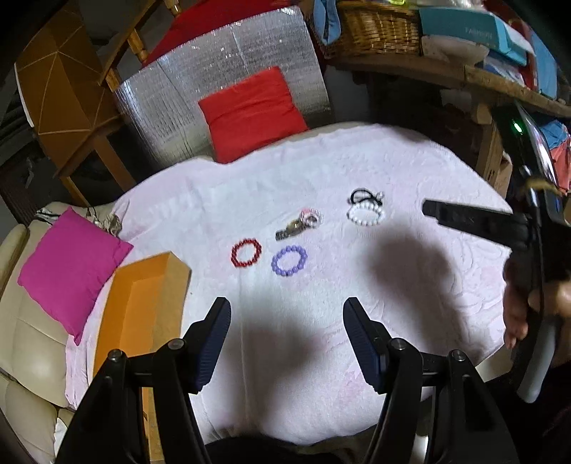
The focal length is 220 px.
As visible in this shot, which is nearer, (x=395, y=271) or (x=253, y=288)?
(x=395, y=271)

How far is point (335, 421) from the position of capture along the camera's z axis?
19.0 centimetres

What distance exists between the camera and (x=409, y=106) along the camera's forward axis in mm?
736

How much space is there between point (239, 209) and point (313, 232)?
202 mm

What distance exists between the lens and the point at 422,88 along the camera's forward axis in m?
0.618

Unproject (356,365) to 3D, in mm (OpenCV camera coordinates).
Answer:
(86, 144, 225)

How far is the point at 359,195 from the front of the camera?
1.333 feet

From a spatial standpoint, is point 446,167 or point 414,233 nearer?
point 414,233

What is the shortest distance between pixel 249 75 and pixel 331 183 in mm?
796

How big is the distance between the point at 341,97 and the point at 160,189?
0.962m

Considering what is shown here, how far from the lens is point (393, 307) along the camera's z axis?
25.3 centimetres

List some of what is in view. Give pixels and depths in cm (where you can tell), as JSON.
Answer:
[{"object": "purple beaded bracelet", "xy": [289, 260]}, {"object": "red beaded bracelet", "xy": [245, 252]}, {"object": "white beaded bracelet", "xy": [366, 215]}, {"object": "open orange cardboard box", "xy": [139, 307], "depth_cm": 38.9}, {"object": "pale pink embossed cloth", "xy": [357, 286], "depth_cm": 28.7}]

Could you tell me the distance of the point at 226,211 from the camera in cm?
50.8

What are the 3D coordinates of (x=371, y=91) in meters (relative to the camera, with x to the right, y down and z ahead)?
(0.458, -0.814, 0.883)

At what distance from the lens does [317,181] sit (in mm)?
471

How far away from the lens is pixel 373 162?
1.527 feet

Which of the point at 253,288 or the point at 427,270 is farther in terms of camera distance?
the point at 253,288

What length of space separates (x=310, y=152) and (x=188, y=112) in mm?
744
